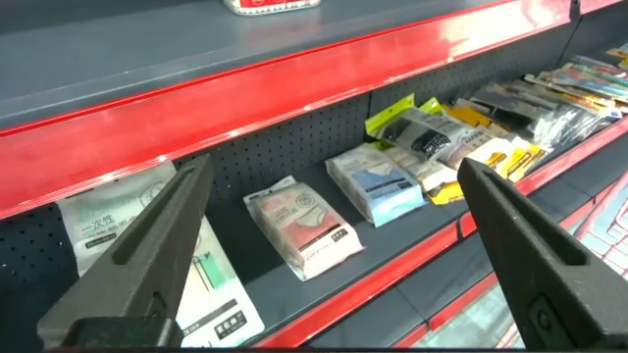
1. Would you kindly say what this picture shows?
It shows a gripper's two dark fingers in front of a red-edged shelf holding assorted packaged products.
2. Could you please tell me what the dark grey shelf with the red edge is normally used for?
It is normally used for holding and displaying goods.
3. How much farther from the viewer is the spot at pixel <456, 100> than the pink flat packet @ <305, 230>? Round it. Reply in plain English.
The spot at pixel <456, 100> is farther from the camera than the pink flat packet @ <305, 230> by 32 centimetres.
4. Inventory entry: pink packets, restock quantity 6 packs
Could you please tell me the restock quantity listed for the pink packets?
6 packs
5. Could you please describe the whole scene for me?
A gripper with two dark fingers is facing a dark grey store shelf with red edging. Several packaged goods lie on the shelf, including white, pink and pale blue packets, with yellow and green ones further along. Part of another shelf is visible above, and more red-edged surfaces can be seen below.
